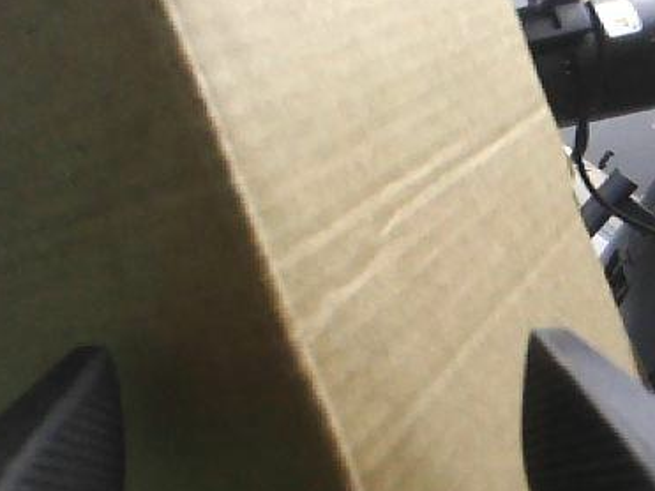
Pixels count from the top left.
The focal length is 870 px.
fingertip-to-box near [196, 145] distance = 3.9 cm.
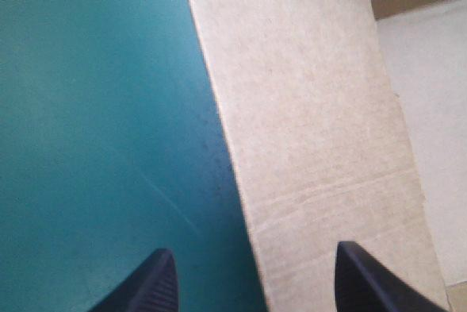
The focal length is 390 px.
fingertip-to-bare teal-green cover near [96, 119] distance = 19.9 cm.
